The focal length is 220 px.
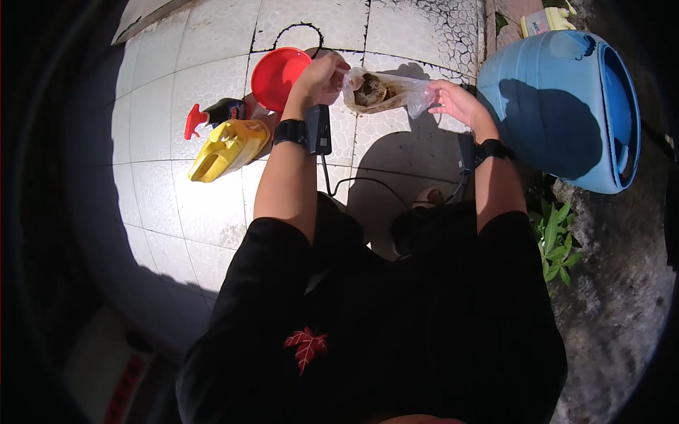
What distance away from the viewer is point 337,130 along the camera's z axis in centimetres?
65.8

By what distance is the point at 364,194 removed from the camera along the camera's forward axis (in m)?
0.73

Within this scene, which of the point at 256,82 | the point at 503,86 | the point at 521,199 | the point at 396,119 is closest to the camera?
the point at 521,199

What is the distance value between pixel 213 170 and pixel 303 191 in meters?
0.36

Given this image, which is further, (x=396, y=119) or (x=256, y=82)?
(x=396, y=119)

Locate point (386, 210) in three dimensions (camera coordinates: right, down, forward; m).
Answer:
(0.126, -0.020, 0.745)

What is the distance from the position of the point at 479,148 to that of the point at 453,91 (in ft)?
0.40

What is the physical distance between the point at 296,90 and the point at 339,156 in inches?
15.92

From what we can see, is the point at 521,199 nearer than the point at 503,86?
Yes

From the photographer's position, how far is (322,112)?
0.27 m

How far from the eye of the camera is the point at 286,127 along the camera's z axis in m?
0.28

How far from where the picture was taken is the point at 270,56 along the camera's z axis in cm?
47.4

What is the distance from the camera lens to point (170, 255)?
2.920ft

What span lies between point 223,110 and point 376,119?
467 millimetres

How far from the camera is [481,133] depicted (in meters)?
0.32

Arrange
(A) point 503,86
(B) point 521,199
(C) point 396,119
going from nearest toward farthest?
(B) point 521,199 → (A) point 503,86 → (C) point 396,119

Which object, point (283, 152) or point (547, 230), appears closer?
point (283, 152)

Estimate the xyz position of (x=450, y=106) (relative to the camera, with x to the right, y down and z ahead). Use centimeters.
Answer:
(21.5, -23.7, 39.0)

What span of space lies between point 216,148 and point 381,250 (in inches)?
25.92

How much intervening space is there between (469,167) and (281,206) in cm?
30.0

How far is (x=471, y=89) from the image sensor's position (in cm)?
57.3

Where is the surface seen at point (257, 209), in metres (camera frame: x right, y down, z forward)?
(-0.128, -0.010, 0.283)

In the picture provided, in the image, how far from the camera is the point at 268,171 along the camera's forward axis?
287 millimetres
